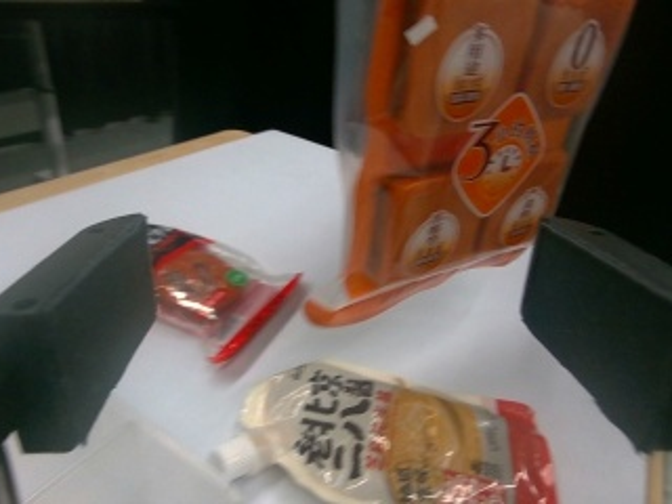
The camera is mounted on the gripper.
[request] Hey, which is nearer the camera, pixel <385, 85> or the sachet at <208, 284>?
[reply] pixel <385, 85>
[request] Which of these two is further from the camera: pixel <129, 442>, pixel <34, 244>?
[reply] pixel <34, 244>
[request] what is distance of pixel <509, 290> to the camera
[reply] 40.2 cm
